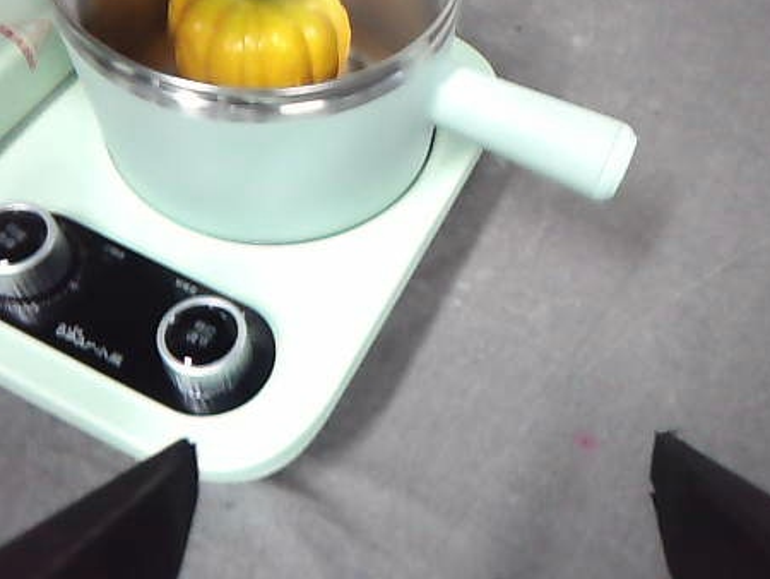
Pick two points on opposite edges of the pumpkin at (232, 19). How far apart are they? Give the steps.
Physical span ≈ 8.0 cm
Endpoints: (166, 19), (349, 19)
Span in pixels = 349 - 166 = 183 px
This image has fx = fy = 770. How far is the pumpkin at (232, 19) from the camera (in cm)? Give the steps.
Distance = focal length · physical span / span in pixels = 770 · 8.0 / 183 = 33.7 cm
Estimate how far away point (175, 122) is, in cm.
27.0
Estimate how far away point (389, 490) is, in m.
0.343
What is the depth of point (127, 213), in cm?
33.5
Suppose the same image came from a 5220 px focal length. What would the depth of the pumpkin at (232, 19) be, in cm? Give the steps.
Distance = focal length · physical span / span in pixels = 5220 · 8.0 / 183 = 228.2 cm
